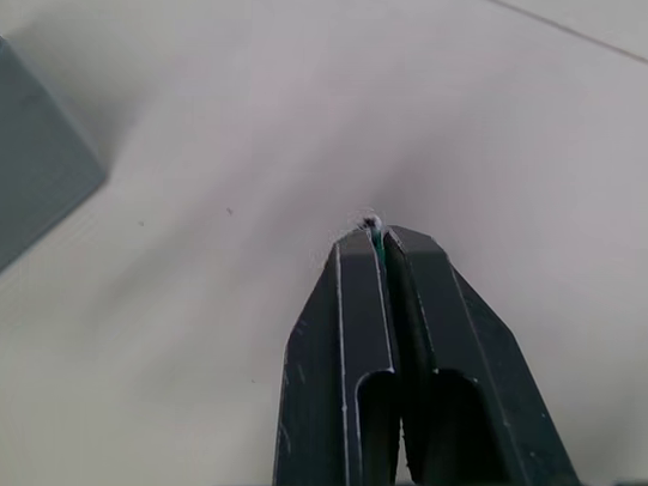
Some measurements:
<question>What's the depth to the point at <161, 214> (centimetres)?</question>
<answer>15</answer>
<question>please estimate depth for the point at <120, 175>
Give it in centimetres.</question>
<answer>16</answer>
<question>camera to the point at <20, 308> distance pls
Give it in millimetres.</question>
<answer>136</answer>
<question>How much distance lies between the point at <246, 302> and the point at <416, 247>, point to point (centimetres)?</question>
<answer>6</answer>
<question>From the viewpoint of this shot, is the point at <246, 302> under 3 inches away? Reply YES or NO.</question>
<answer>NO.</answer>
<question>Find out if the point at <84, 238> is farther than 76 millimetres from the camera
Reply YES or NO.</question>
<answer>YES.</answer>
